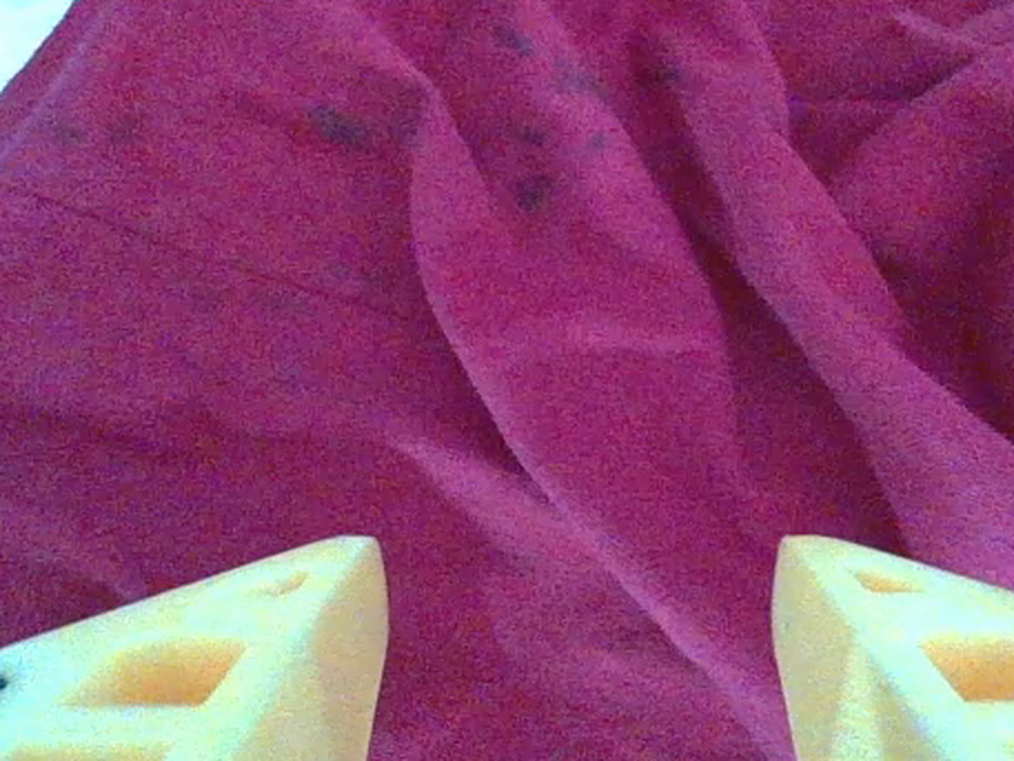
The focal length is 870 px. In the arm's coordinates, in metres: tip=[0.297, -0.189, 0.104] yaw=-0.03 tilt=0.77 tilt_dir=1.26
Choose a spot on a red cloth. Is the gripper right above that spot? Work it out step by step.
Red cloth: pixel (602, 156)
Going straight down, the gripper lands at: (465, 547)
Gap right in the picture ≈ 0.018 m
Gap up in the picture ≈ 0.070 m
Picture right, in the arm's axes = (cos(yaw), sin(yaw)) = (cos(-0.03), sin(-0.03)) = (1.000, -0.030)
Picture up, in the arm's axes = (-sin(yaw), cos(yaw)) = (0.030, 1.000)
Move = gap right × picture right + gap up × picture up = 0.018 × (1.000, -0.030) + 0.070 × (0.030, 1.000) = (0.020, 0.069) m
Target = tip + move = (0.297, -0.189) + (0.020, 0.069) = (0.317, -0.120) m
Length of the move = √(0.020² + 0.069²) = 0.072 m
Lined up (within 0.02 m)? 0.072 ≥ 0.02, so no
